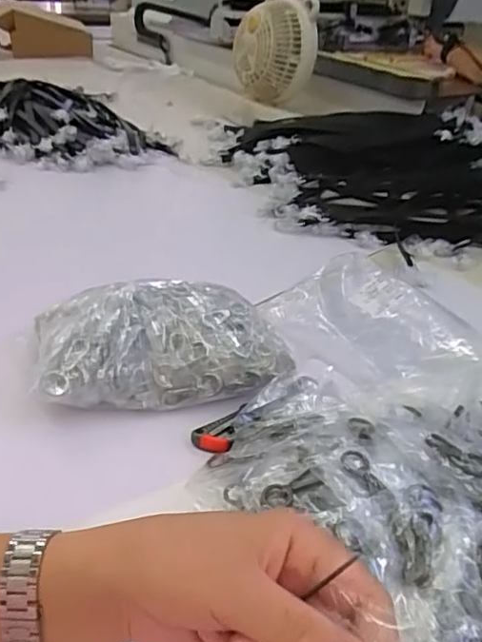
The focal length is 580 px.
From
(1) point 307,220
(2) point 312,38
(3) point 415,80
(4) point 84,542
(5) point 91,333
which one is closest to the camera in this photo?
(4) point 84,542

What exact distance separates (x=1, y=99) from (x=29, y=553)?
4.287 feet

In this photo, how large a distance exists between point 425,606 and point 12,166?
107.6cm

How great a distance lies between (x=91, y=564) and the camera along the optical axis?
283 mm

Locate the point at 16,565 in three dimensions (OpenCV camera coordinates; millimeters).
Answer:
(-115, 126, 282)

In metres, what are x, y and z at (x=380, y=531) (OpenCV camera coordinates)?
(0.094, 0.143, 0.387)

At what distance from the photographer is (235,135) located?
4.449 feet

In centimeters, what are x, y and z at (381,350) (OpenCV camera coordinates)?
(14.5, 3.2, 61.4)

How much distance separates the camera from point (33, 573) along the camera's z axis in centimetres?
28.2

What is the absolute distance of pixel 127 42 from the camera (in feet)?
7.205

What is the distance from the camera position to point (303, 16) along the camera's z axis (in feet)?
4.507

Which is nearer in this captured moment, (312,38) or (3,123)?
(3,123)

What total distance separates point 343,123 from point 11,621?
117.5 cm

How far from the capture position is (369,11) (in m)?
1.912

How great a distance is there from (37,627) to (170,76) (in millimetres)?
1971

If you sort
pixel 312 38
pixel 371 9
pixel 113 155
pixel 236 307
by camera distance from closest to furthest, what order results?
pixel 236 307, pixel 113 155, pixel 312 38, pixel 371 9

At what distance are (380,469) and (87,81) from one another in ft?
6.087

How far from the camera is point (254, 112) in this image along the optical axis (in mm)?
1464

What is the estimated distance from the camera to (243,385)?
549 millimetres

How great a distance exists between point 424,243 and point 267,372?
484 millimetres

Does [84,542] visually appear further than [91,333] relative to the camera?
No

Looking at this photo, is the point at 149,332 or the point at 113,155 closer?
the point at 149,332

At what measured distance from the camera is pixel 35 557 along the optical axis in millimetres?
286
